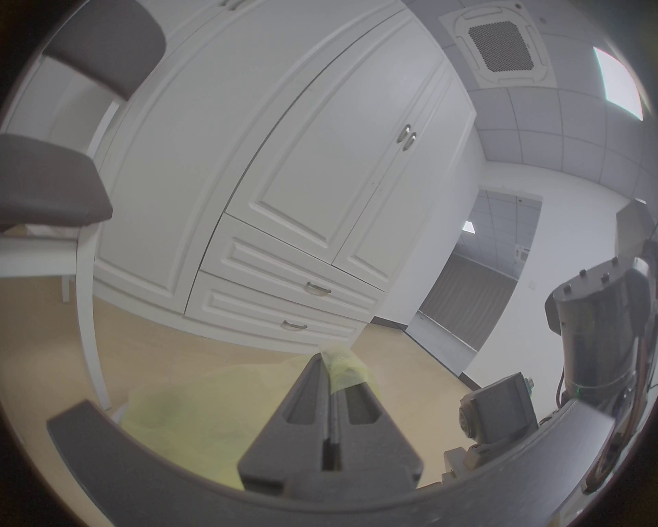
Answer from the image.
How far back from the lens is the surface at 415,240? I'd say 0.83 m.
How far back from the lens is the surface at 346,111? I'd say 0.46 m.
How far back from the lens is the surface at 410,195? I'd say 0.71 m.
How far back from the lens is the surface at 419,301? I'd say 2.19 m.
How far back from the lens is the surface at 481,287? I'd say 5.00 m.
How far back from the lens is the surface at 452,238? I'd say 2.05 m.
